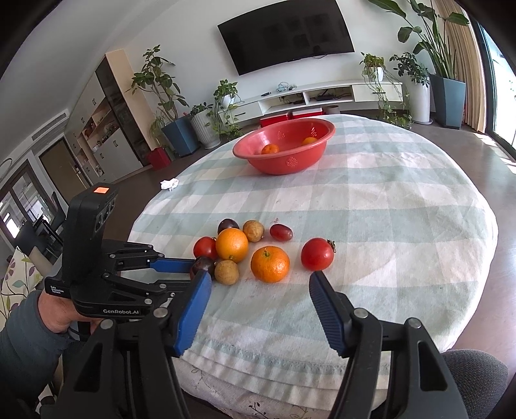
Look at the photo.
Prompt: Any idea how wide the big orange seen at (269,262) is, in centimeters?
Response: 3.7 cm.

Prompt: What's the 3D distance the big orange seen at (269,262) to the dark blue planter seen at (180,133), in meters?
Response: 2.670 m.

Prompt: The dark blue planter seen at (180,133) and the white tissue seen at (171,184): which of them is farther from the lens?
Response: The dark blue planter.

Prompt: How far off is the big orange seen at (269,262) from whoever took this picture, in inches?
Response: 7.2 in.

